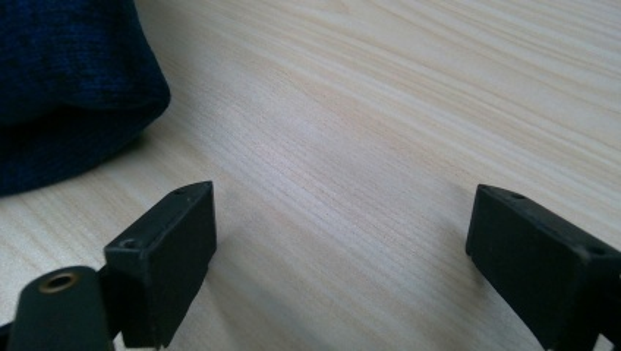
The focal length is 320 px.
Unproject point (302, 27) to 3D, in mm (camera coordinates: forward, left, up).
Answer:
(155, 4, 73)

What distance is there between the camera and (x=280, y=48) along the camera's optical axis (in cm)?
14.8

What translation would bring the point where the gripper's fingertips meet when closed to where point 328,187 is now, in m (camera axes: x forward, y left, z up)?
(0.001, 0.002, 0.002)

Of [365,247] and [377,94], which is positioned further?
[377,94]

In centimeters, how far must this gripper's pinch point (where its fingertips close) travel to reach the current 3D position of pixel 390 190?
2.0

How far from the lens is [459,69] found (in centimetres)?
14.1

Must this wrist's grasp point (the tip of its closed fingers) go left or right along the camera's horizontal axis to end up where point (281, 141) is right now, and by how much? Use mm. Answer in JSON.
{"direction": "left", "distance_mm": 20}

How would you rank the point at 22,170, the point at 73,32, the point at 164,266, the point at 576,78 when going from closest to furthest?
the point at 164,266 < the point at 73,32 < the point at 22,170 < the point at 576,78

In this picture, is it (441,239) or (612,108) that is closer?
(441,239)

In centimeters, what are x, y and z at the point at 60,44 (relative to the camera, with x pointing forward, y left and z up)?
(9.5, 7.5, 3.9)

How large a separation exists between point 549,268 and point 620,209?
0.076 meters

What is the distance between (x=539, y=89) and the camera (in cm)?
13.5

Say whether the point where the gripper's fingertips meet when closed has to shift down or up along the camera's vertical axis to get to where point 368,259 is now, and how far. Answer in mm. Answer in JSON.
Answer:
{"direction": "down", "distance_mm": 20}

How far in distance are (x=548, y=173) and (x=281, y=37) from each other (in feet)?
0.411

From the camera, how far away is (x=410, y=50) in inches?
5.80

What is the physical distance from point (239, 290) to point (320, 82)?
0.089 meters

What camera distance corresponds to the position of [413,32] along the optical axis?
153mm

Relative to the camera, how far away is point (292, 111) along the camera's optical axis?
13.0 cm

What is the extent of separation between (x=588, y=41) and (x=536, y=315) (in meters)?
0.149

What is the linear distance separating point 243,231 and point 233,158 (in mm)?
29

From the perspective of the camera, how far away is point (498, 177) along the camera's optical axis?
0.115 m

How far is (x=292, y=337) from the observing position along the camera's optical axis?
0.091 meters

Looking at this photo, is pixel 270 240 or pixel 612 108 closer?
pixel 270 240

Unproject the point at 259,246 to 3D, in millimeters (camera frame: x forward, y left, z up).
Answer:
(104, 16, -23)

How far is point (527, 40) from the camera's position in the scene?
5.90 inches

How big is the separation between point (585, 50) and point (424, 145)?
0.321ft

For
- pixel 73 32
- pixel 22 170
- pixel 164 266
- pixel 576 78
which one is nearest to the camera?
pixel 164 266
